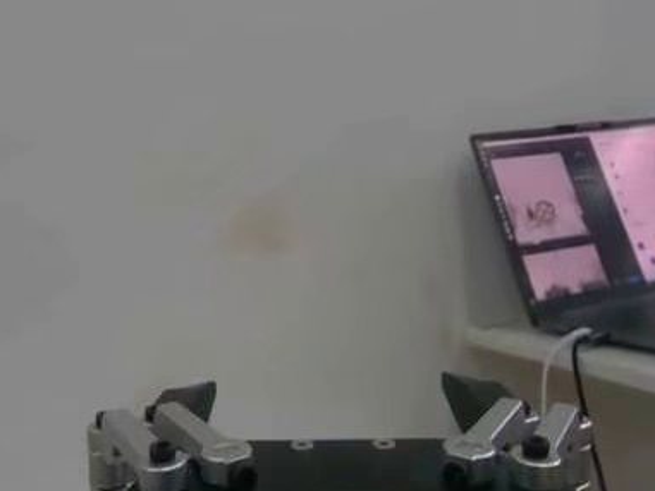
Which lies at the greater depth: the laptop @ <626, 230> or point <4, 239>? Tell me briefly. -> The farther one is the laptop @ <626, 230>.
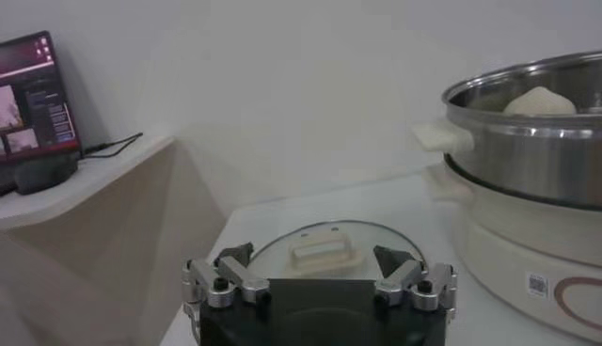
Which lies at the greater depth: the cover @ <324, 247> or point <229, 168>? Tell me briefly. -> The farther one is point <229, 168>.
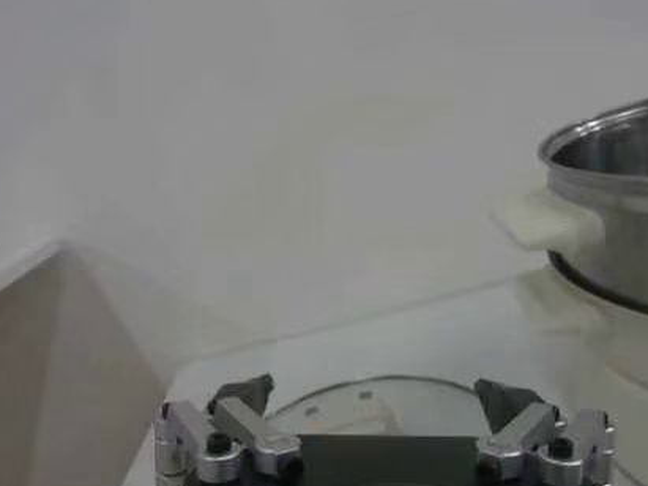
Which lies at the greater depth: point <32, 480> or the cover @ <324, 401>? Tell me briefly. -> The farther one is point <32, 480>.
